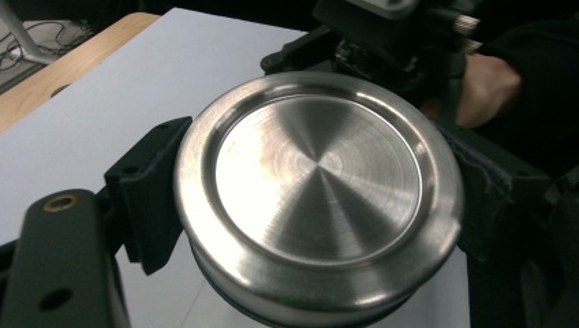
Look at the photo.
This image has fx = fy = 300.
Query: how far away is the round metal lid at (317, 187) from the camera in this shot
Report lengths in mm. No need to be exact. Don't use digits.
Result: Seventy-eight millimetres.
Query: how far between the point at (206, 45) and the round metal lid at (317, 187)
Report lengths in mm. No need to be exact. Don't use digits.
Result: Four hundred fifty-five millimetres.
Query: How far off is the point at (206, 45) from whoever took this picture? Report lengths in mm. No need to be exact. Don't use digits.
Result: Four hundred sixty-six millimetres.
